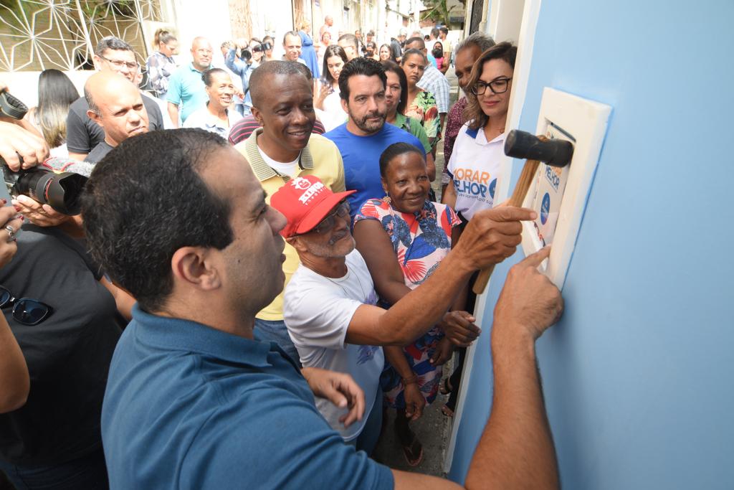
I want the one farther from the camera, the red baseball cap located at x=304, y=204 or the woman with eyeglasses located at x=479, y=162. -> the woman with eyeglasses
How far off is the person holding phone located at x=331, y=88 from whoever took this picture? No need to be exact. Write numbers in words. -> three thousand six hundred seventy-three millimetres
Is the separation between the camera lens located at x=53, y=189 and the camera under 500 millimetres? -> no
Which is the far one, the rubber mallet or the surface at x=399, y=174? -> the surface at x=399, y=174
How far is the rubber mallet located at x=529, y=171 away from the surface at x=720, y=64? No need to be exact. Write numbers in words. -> three hundred twenty millimetres
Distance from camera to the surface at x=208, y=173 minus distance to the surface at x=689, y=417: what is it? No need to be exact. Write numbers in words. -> two hundred seventy-seven millimetres
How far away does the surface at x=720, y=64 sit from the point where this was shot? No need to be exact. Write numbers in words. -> five hundred forty-four millimetres
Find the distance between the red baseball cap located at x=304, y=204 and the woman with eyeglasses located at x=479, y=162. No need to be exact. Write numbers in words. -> eight hundred fifteen millimetres
